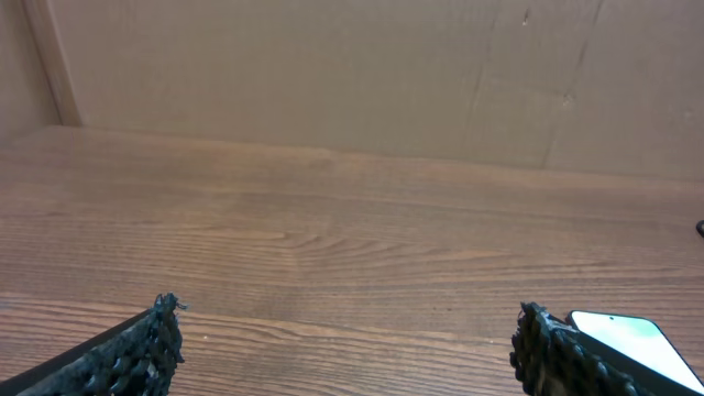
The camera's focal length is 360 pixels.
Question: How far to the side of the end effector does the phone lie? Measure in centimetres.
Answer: 24.0 centimetres right

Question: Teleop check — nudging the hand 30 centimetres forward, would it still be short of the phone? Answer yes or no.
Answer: no

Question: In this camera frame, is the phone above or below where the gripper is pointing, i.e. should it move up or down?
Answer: down

